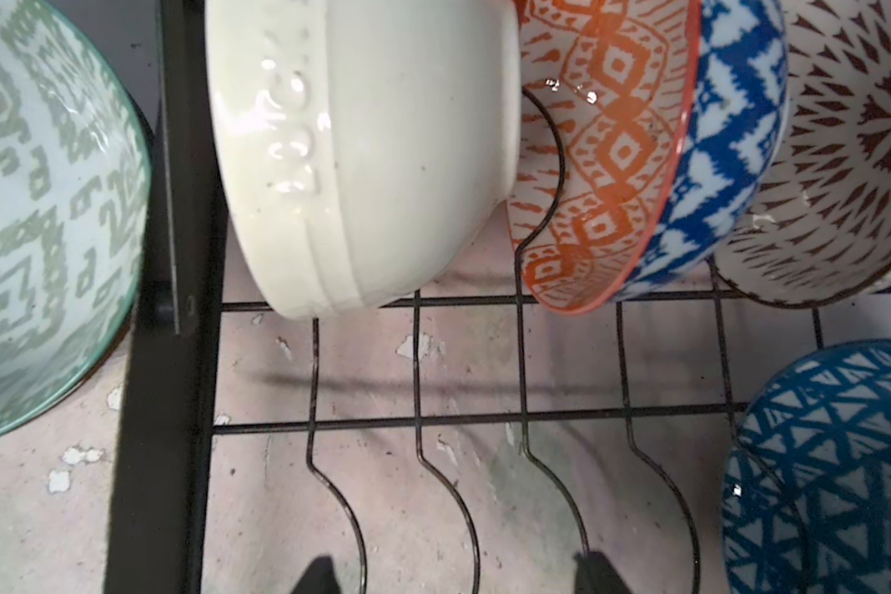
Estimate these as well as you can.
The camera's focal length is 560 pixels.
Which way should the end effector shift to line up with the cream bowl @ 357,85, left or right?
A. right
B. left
B.

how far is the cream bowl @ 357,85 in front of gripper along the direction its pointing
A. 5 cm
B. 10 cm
A.

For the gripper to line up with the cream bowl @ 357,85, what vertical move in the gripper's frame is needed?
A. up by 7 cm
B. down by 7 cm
A.

